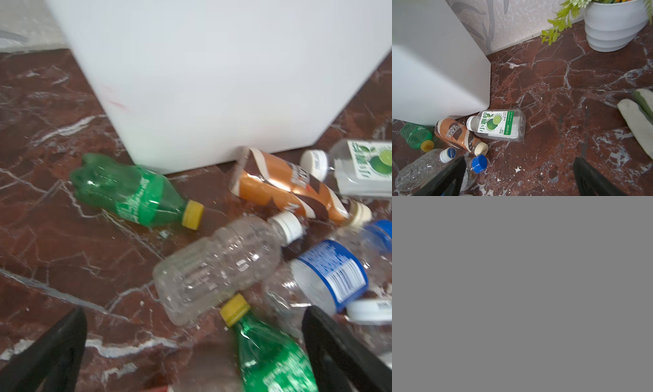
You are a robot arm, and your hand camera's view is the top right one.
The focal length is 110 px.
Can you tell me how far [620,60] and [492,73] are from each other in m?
0.369

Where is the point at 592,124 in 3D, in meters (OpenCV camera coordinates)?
(0.140, 0.049, 0.229)

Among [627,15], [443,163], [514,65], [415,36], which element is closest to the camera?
[415,36]

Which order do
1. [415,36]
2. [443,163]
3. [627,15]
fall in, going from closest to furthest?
[415,36], [627,15], [443,163]

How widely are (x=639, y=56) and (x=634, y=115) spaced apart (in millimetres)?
143

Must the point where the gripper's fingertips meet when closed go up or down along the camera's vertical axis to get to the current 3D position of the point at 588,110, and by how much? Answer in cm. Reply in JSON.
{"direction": "up", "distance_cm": 2.7}

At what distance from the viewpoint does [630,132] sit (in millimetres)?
203

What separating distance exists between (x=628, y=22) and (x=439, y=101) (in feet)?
1.379

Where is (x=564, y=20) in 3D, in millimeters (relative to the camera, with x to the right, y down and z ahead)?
(83, -143, 223)

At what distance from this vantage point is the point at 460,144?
269 millimetres

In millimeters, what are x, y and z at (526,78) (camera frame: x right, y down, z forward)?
(11, -56, 341)

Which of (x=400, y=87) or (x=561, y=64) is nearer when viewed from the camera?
(x=400, y=87)

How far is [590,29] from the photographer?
0.846 ft

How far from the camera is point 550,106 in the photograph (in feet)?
0.905

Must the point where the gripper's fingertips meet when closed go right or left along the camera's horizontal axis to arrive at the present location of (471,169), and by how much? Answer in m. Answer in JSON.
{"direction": "left", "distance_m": 0.109}

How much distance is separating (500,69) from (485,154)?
26.5 centimetres

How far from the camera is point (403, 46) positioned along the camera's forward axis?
15.2 centimetres

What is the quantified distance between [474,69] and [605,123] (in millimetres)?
336

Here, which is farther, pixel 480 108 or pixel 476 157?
pixel 480 108

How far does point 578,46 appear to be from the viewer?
32.4 centimetres

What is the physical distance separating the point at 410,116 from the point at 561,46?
1.614ft

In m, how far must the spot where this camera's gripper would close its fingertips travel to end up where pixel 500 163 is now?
0.194

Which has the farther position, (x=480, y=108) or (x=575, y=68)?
(x=480, y=108)

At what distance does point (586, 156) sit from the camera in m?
0.209

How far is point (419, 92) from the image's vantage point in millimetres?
226

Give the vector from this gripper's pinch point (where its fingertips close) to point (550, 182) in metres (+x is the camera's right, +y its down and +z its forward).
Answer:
(0.058, 0.098, 0.117)

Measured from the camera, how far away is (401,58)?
0.156m
